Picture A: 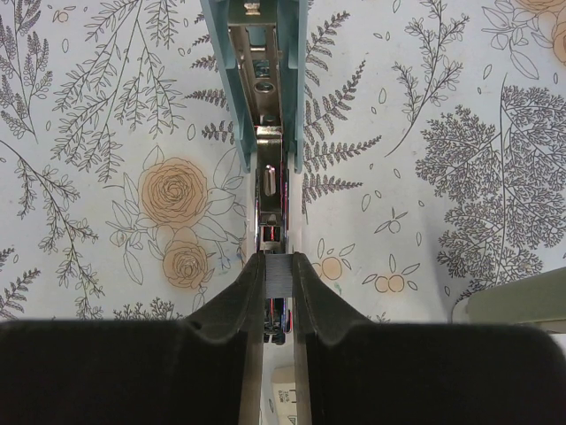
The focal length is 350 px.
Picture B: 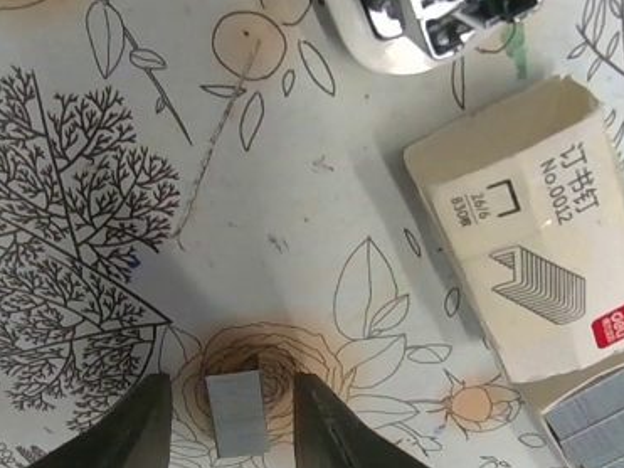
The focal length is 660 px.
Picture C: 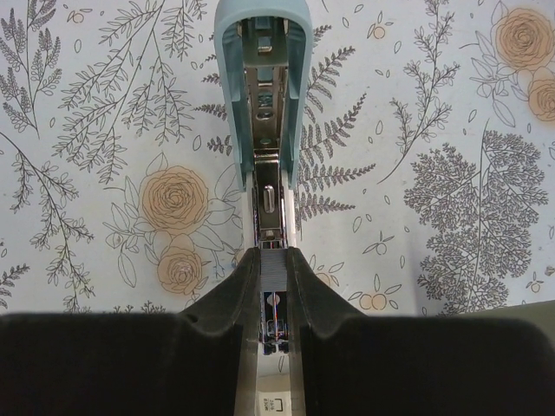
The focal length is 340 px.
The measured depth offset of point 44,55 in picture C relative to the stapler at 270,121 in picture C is 6 cm.
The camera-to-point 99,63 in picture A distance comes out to 20 cm.
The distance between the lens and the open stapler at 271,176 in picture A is 15 cm.
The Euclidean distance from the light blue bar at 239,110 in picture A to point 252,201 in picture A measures 7 cm.
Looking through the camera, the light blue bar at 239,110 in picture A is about 13 cm away.
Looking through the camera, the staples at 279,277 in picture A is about 15 cm away.
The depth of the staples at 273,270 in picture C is 15 cm.
